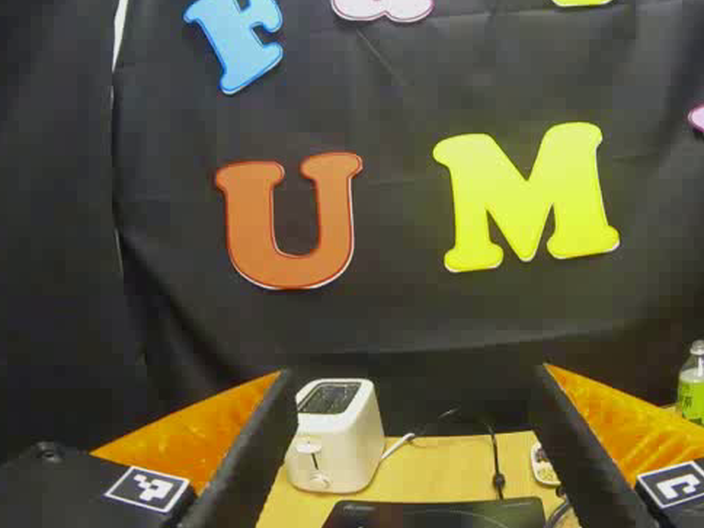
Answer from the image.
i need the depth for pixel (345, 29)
Roughly 885mm
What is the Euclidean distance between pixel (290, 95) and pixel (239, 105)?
Roughly 119mm
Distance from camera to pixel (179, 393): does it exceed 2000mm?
No
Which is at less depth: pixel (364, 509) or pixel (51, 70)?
Pixel (364, 509)
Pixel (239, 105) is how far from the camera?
Roughly 941mm
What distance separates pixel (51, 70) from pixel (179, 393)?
Roughly 847mm
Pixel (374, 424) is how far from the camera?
Roughly 729mm
